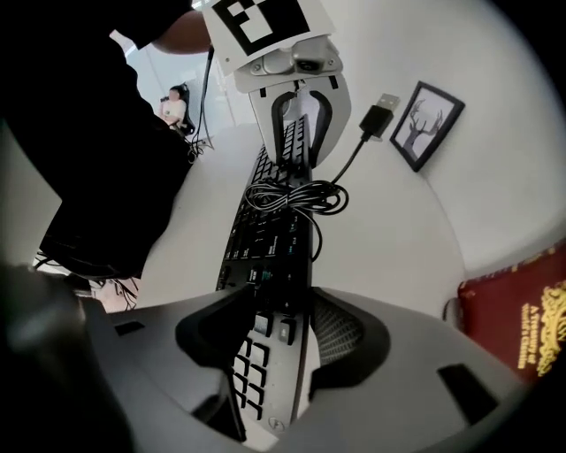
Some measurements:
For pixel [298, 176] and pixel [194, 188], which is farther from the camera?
pixel [194, 188]
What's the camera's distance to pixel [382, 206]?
19.2 cm
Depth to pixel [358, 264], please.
15.2 cm
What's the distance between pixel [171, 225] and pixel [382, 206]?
38.0 cm
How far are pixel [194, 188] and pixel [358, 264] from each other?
33.2 cm
